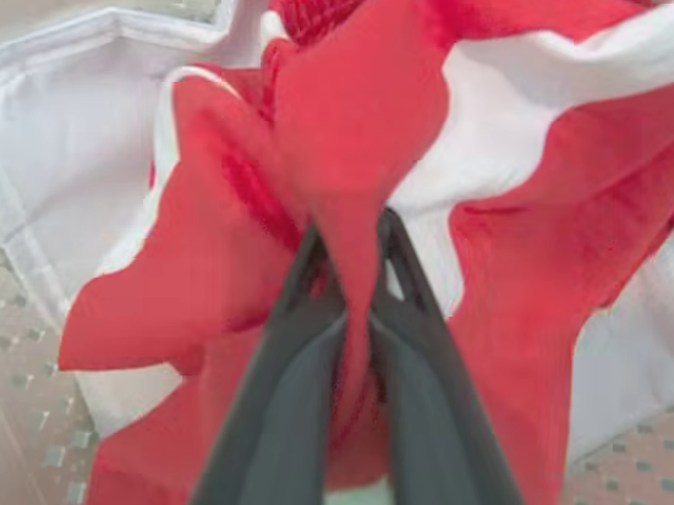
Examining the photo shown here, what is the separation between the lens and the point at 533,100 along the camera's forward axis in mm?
116

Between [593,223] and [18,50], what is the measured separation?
0.159 metres

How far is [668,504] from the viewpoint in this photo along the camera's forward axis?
185 millimetres

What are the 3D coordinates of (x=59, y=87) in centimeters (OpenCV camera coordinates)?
(-8.4, -5.0, 17.5)

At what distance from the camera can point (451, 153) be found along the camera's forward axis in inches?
4.60

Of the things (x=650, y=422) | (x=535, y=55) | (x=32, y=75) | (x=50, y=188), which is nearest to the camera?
(x=535, y=55)

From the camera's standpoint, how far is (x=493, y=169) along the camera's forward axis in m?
0.120

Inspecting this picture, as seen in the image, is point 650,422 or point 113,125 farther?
point 650,422

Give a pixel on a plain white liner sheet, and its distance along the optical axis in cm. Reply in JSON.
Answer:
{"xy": [70, 124], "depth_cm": 18.4}

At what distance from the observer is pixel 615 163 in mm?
125

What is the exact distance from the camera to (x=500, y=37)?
109 mm

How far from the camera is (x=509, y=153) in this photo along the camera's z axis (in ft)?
0.393

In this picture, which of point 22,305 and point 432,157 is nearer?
point 432,157

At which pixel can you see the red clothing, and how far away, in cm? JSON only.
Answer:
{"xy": [535, 173], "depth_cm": 12.2}

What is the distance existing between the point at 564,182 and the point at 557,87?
0.071 ft

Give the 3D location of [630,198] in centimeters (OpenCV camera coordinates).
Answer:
(7.1, -1.3, 14.1)

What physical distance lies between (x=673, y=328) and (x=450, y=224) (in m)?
0.148

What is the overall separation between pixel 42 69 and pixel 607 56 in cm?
15.1

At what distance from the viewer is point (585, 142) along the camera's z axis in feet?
0.397
